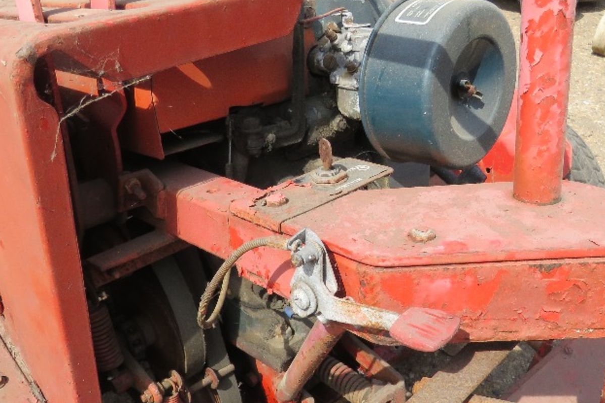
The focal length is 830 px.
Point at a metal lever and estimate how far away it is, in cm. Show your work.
Pixel: (354, 313)
Opposite edges: (286, 247), (445, 344)
Span in the image = sqrt((445 - 286)^2 + (344 - 247)^2) = 186 px
Actual span ≈ 17.5 cm
Distance = focal length * actual span / span in the image = 830 * 17.5 / 186 = 78.1 cm
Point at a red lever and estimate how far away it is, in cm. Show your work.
Pixel: (425, 328)
Opposite edges: (390, 329), (460, 326)
Span in the image = sqrt((460 - 390)^2 + (329 - 326)^2) = 70 px
Actual span ≈ 5.9 cm
Distance = focal length * actual span / span in the image = 830 * 5.9 / 70 = 70.0 cm
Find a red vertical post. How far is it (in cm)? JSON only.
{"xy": [545, 69], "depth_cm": 79.7}
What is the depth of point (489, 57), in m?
1.194
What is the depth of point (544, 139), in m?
0.822
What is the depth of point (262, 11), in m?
1.016
